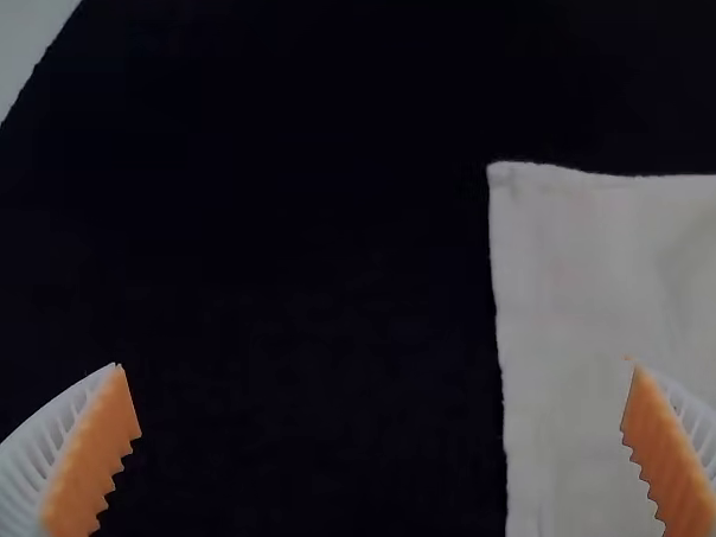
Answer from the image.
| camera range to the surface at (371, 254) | 30 cm |
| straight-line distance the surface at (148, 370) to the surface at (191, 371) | 2 cm |
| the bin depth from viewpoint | not in view |
